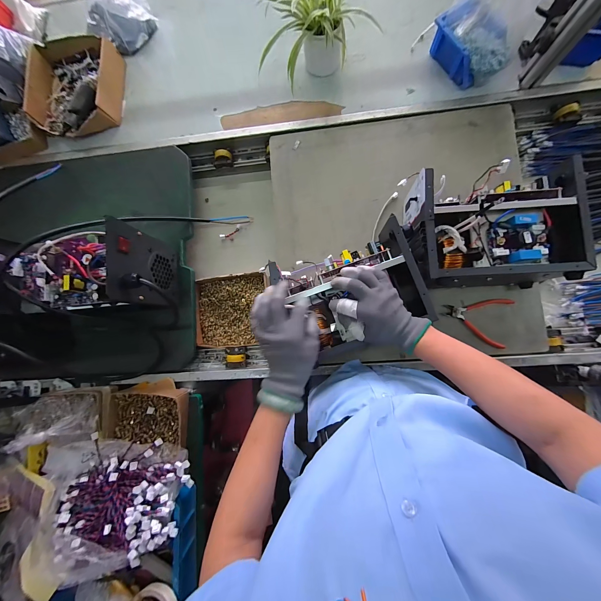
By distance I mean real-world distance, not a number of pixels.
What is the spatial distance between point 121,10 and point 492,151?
1033 mm

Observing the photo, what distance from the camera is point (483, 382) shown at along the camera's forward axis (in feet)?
1.10

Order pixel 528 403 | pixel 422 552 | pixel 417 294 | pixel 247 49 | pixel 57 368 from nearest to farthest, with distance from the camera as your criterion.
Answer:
pixel 422 552 < pixel 528 403 < pixel 417 294 < pixel 57 368 < pixel 247 49

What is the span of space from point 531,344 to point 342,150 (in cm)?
63.1

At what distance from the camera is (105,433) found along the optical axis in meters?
0.58

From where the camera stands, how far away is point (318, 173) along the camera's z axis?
652mm

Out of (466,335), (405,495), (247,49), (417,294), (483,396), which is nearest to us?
(405,495)

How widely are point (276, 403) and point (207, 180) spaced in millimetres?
658

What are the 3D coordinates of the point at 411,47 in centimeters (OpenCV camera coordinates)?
(28.5, -65.2, 65.5)

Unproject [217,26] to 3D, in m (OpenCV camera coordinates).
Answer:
(-0.241, -0.800, 0.742)

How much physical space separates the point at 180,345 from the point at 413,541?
0.59m

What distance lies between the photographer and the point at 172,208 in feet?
2.15

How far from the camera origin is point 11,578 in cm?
60.8

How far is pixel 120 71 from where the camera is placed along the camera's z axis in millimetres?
711

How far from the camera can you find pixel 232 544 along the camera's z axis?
12.24 inches

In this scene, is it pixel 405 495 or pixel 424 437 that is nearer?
pixel 405 495

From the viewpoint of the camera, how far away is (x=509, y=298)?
571 mm

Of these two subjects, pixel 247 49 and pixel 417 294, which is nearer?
pixel 417 294

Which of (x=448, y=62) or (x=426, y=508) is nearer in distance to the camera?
(x=426, y=508)

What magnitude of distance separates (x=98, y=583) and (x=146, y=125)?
1084mm

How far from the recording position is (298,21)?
568mm

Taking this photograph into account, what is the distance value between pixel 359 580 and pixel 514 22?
0.96 metres

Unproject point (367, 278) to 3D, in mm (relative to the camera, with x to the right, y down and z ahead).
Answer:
(108, -35, 414)
